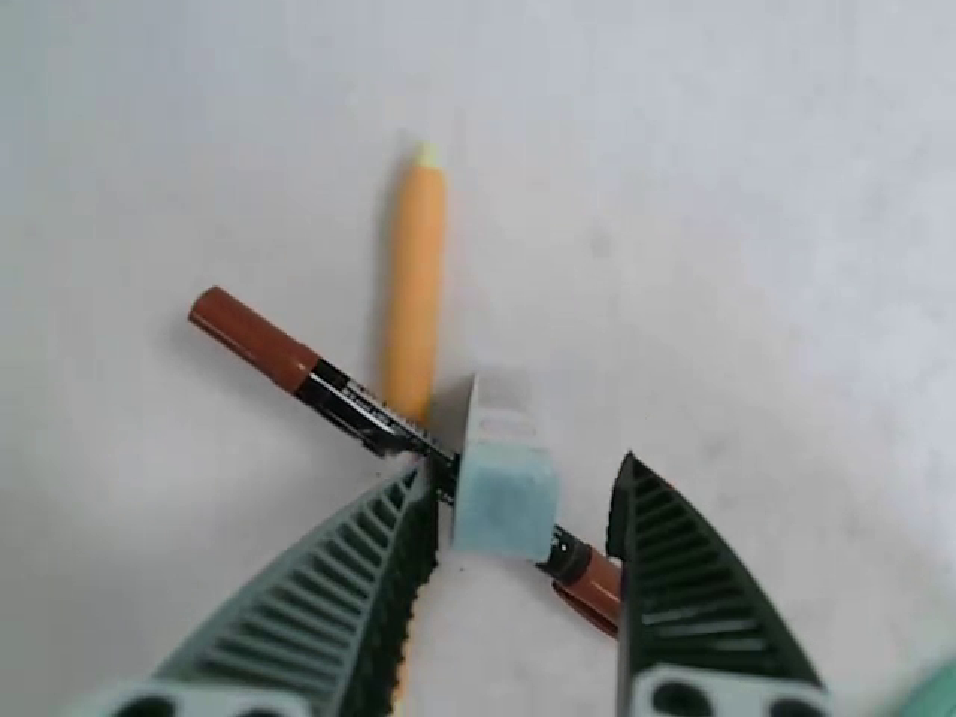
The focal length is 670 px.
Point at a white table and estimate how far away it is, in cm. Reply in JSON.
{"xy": [747, 179], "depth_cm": 15.3}
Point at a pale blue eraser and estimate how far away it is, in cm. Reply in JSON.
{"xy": [501, 484], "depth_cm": 11.6}
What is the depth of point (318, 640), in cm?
8.9
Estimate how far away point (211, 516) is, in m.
0.172
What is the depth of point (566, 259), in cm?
15.7
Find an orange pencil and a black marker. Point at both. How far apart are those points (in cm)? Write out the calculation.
Orange pencil: pixel (414, 286), depth: about 15.8 cm
Black marker: pixel (306, 366), depth: about 15.0 cm
Gap across the image: about 3.0 cm
Depth gap = 15.8 - 15.0 = 0.8 cm
Total distance = sqrt(gap across the image^2 + depth gap^2) = sqrt(3.0^2 + 0.8^2) = 3.1 cm
